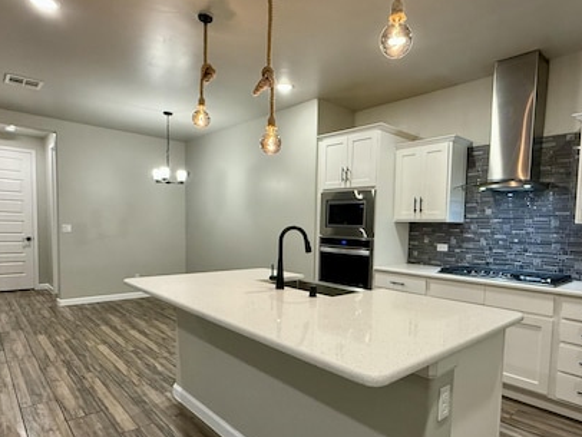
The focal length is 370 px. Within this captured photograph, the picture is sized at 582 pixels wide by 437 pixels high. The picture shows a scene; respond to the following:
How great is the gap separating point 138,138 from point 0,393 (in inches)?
175

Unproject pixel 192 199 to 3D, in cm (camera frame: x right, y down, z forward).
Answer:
(-167, -28, 672)

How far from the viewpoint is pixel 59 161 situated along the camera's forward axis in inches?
226

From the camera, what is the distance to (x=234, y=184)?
5.64 metres

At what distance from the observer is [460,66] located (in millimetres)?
3328

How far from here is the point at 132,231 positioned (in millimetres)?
6388

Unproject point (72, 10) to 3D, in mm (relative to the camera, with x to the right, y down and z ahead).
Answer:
(-1457, -1381, 2781)

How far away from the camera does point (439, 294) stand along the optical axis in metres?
3.10

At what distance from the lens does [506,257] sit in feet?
10.7

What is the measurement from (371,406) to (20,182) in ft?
24.2

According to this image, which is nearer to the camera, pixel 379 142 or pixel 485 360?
pixel 485 360

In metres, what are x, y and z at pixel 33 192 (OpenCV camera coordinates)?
(-4.42, -0.39, 6.90)

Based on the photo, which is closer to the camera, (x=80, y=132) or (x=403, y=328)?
(x=403, y=328)

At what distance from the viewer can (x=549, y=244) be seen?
299 centimetres

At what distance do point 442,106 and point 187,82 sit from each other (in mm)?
2626

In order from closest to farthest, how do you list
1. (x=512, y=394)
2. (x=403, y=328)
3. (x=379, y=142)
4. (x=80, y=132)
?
(x=403, y=328)
(x=512, y=394)
(x=379, y=142)
(x=80, y=132)

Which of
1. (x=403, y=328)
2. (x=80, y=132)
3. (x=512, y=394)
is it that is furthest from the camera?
(x=80, y=132)

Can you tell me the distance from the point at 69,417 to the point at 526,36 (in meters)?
4.19

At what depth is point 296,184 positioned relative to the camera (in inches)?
179

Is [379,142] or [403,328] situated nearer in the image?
[403,328]

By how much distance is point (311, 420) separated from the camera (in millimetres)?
1636

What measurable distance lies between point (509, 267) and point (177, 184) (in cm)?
546

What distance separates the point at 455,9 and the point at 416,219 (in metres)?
1.83
